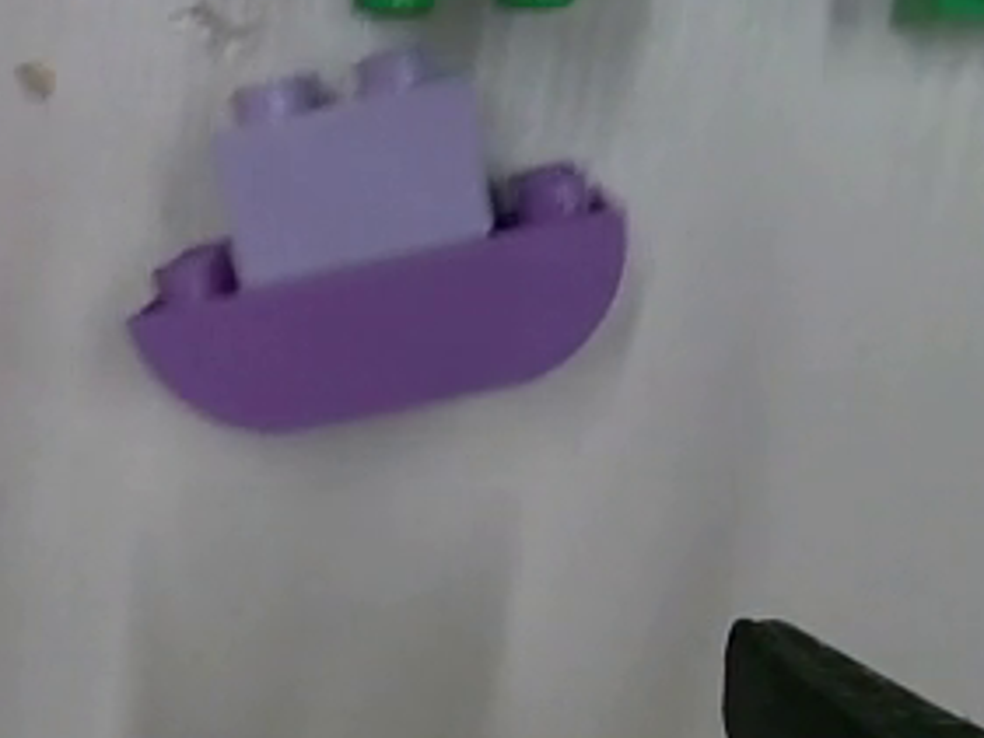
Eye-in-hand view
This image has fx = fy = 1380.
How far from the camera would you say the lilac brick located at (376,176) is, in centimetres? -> around 17.3 centimetres
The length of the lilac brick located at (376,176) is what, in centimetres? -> around 3.3 centimetres
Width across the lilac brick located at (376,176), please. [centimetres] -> around 2.0 centimetres
